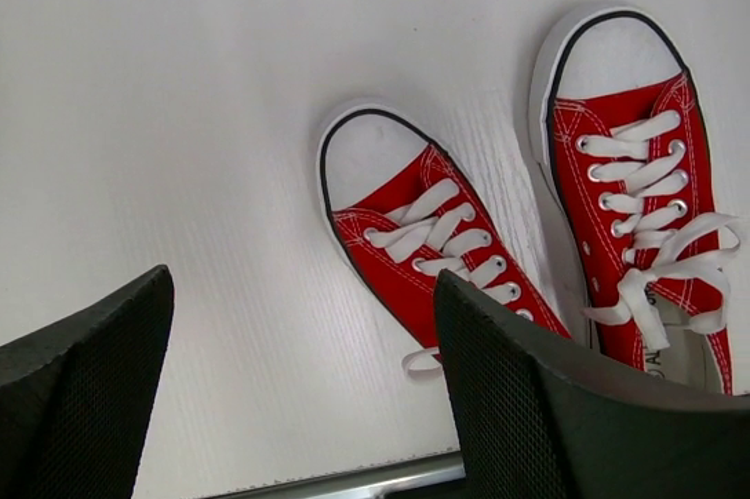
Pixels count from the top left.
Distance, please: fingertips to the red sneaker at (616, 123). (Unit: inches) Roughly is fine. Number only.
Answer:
9
